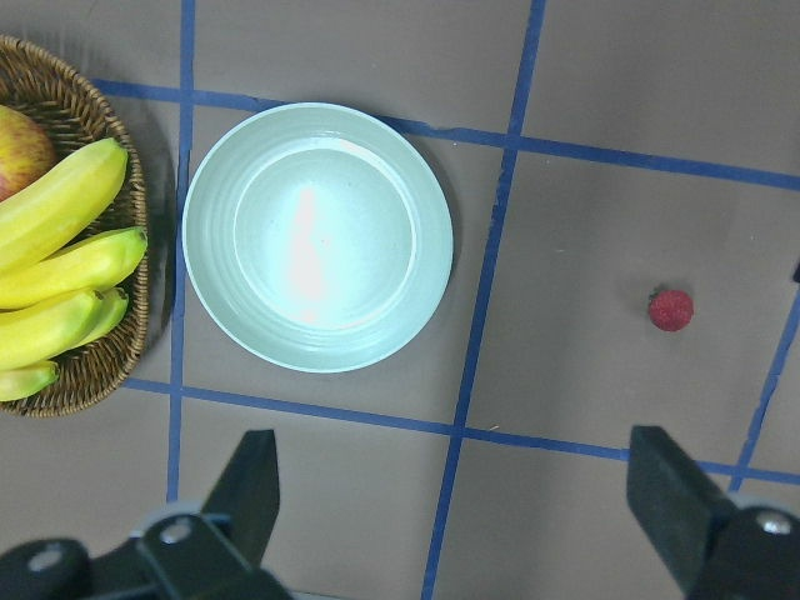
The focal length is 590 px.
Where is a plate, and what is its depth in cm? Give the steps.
Position in the image: (318, 228)
Endpoints: (183, 237), (451, 237)
Size in pixels = 451 − 183 = 268 px
Actual size ≈ 19.6 cm
Distance from the camera = focal length × actual size ÷ size in pixels = 590 × 19.6 ÷ 268 = 43.1 cm
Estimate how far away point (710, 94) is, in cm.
40.7
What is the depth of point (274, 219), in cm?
43.8
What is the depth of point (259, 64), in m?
0.41
